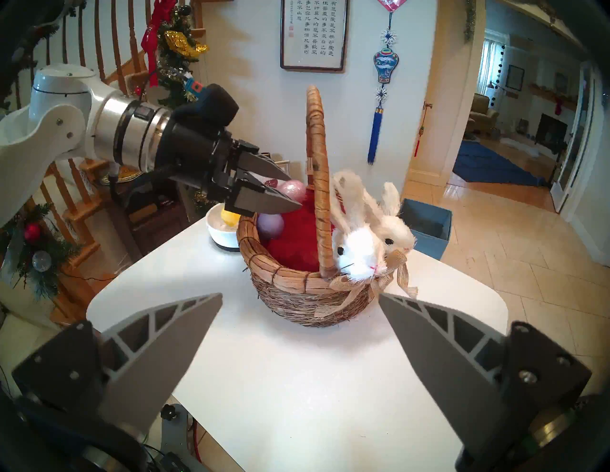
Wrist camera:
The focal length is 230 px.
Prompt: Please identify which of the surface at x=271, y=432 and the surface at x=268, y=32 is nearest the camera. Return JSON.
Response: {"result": "surface at x=271, y=432"}

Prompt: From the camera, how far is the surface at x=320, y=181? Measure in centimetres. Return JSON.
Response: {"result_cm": 21.0}

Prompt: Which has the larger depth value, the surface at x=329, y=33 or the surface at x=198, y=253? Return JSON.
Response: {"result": "surface at x=329, y=33"}

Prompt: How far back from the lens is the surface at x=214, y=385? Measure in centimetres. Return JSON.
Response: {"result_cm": 26.3}

